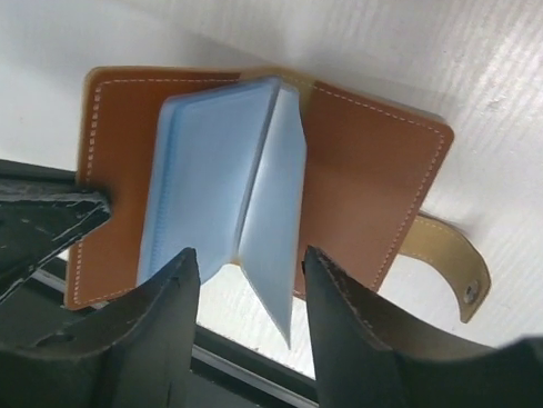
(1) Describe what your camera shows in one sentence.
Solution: Dark gripper fingers are at an open brown, stitched, wallet-like item with pale blue inner pieces and a tan snap strap, lying on a light surface, with a dark object at the left edge.
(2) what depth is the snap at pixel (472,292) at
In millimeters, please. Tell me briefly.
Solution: Its depth is about 184 mm.
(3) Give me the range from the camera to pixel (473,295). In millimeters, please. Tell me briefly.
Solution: About 183 mm from the camera.
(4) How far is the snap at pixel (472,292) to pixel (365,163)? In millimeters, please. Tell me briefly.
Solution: I'd say 71 mm.
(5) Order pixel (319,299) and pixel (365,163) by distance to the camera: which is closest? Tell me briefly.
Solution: It's pixel (319,299).
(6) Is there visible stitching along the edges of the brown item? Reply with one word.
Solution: Yes
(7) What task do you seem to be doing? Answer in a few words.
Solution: Handling an open wallet-like item
